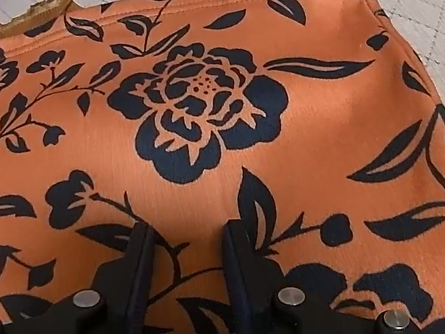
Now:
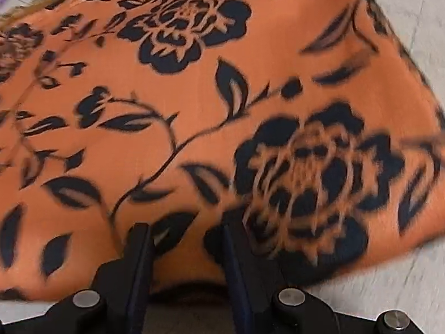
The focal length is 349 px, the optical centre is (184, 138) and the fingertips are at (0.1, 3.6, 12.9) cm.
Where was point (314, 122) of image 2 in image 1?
[367, 290]
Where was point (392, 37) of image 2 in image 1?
out of view
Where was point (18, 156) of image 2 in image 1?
out of view
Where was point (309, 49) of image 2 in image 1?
[363, 173]
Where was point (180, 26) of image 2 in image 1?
[194, 109]
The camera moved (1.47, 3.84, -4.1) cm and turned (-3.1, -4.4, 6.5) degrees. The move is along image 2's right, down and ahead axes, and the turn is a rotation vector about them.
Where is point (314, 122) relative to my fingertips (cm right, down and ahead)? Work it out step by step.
Match in image 1: (367, 290)
Lens distortion: too large to triangulate
Depth ≈ 12.1 cm
Right of the camera ≈ 4.8 cm
Down from the camera ≈ -0.6 cm
Offset = (right, down, depth) - fingertips = (4.8, -0.6, 12.1) - (0.1, 3.6, 12.9) = (4.7, -4.2, -0.8) cm
Would the fingertips close on that exact spot? no
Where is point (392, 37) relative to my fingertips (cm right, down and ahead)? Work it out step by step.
Match in image 1: out of view, so can't triangulate
Depth ≈ 11.2 cm
Right of the camera ≈ 8.0 cm
Down from the camera ≈ -3.9 cm
Offset = (right, down, depth) - fingertips = (8.0, -3.9, 11.2) - (0.1, 3.6, 12.9) = (7.9, -7.5, -1.7) cm
Would the fingertips close on that exact spot? no
